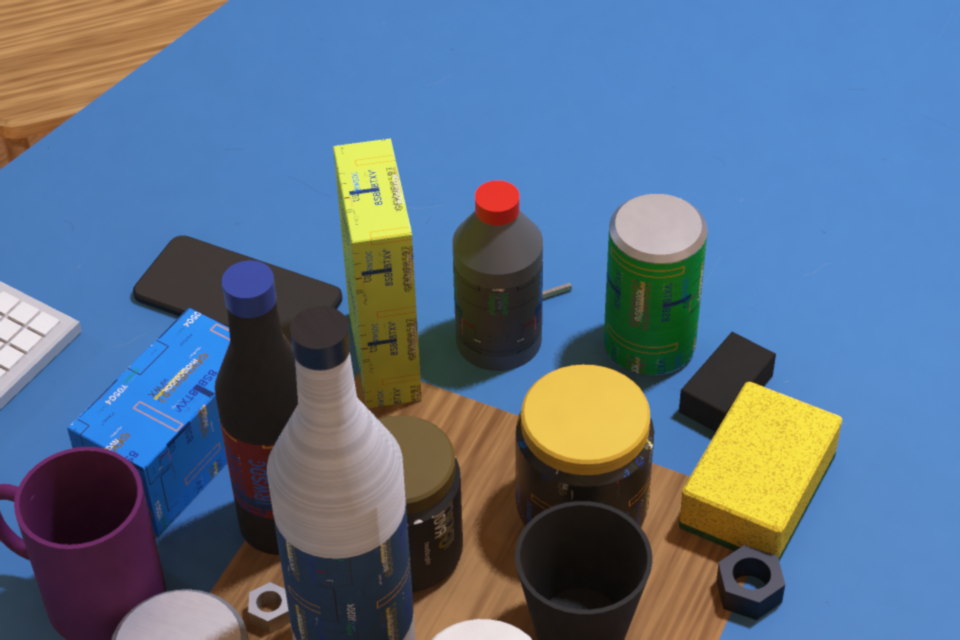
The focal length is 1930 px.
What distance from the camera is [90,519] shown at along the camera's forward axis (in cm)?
124.3

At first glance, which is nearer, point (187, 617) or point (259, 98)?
point (187, 617)

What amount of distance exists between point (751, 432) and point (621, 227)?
161 mm

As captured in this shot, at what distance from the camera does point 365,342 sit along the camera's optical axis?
4.259ft

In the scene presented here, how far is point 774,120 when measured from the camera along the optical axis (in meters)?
1.545

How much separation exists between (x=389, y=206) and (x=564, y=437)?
189mm

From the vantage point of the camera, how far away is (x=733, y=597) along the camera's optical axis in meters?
1.219

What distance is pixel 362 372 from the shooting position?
1.335 metres

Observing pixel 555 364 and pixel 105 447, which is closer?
pixel 105 447

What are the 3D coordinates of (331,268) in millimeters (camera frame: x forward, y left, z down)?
(1442, 111, -38)

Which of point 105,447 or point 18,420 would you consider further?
point 18,420

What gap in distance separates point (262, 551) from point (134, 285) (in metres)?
0.262

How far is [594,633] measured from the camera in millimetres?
1166

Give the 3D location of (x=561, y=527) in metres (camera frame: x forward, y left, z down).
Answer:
(1.204, -0.051, 0.129)

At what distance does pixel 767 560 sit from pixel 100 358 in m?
0.497

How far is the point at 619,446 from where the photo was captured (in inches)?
47.23

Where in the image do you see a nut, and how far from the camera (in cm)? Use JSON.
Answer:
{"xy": [756, 568], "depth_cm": 124.2}

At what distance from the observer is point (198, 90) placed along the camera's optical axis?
5.185 ft
